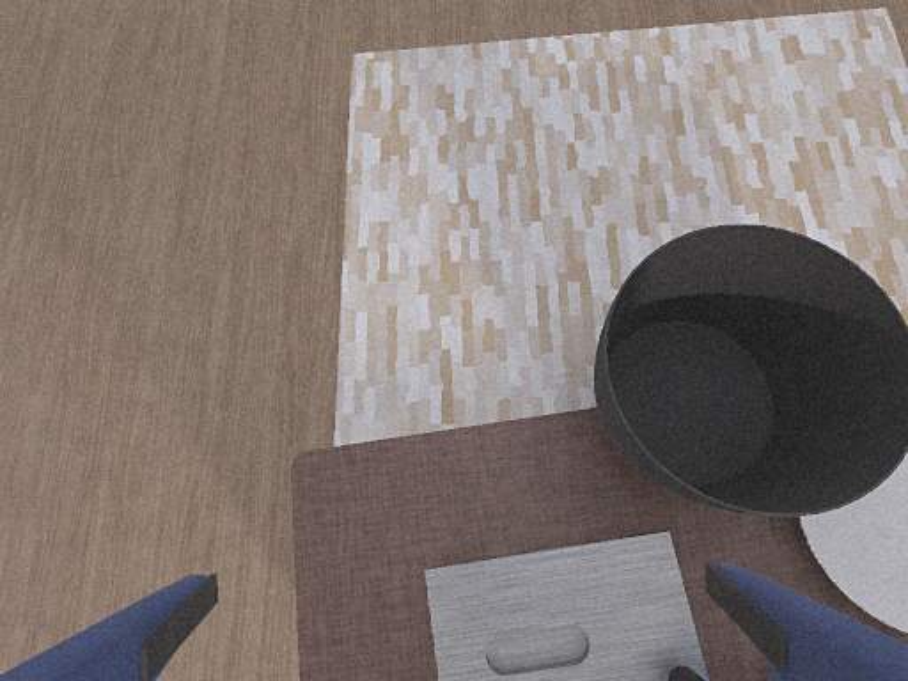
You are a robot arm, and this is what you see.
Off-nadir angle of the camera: 18 deg
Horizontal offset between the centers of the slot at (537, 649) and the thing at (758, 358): 0.203 meters
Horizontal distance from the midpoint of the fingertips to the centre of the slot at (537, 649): 0.081 meters
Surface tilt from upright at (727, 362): 90 deg
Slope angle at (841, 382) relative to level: 82 deg
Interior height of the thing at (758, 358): 0.117 meters
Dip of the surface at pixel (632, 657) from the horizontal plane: 0 deg
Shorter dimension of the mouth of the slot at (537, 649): 0.024 meters
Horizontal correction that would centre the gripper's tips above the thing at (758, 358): 0.175 meters
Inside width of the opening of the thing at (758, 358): 0.159 meters
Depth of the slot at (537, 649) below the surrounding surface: 0.013 meters
